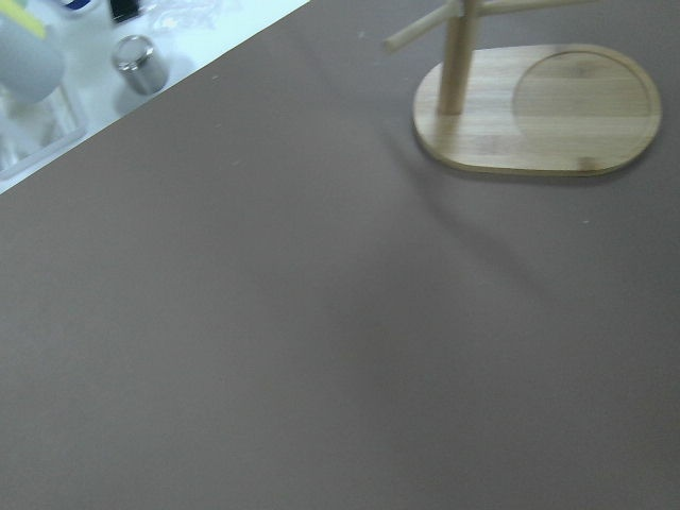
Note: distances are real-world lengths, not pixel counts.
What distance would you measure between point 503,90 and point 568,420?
298 mm

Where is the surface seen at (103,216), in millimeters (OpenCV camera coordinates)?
(-237, -42, 493)

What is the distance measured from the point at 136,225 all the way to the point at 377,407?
0.289 metres

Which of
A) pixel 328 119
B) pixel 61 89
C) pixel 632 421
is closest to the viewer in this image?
pixel 632 421

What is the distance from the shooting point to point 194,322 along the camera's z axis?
44.3cm

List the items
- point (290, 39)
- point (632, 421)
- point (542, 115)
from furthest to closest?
point (290, 39)
point (542, 115)
point (632, 421)

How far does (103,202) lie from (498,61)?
1.365 ft

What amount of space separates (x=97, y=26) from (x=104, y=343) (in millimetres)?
520

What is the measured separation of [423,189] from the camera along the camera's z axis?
0.456 meters

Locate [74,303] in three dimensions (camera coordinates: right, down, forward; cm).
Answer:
(-25.0, 4.3, 46.5)

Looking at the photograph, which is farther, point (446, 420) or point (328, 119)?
point (328, 119)

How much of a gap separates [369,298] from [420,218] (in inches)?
3.41

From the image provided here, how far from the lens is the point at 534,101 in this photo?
1.516 feet

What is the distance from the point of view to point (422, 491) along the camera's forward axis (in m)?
0.373

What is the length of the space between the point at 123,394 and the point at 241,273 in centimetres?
14.5

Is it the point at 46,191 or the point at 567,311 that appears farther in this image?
the point at 46,191

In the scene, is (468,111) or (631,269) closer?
(631,269)

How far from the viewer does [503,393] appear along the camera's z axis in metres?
0.388

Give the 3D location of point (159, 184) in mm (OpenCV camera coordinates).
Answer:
(-181, -74, 497)

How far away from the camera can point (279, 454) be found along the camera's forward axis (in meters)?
0.395

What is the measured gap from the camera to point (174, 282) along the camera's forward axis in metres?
0.458

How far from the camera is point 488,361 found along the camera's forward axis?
15.66 inches

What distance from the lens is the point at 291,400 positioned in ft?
1.341
